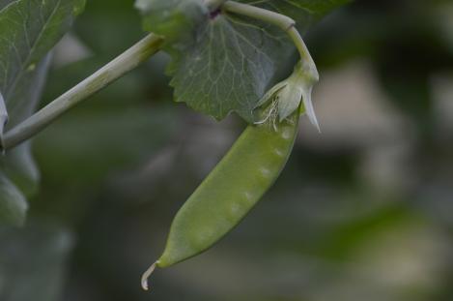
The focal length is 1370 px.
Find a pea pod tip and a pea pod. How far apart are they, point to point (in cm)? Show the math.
Pea pod tip: at (148, 276), depth ≈ 38.2 cm
Pea pod: at (239, 174), depth ≈ 36.3 cm
Gap across the image ≈ 3.8 cm
Depth gap = 38.2 − 36.3 = 1.9 cm
Straight-line distance = √(gap across the image² + depth gap²) = √(3.8² + 1.9²) = 4.2 cm
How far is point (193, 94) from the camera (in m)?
0.380
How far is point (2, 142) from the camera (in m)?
0.358
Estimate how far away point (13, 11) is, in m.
0.366
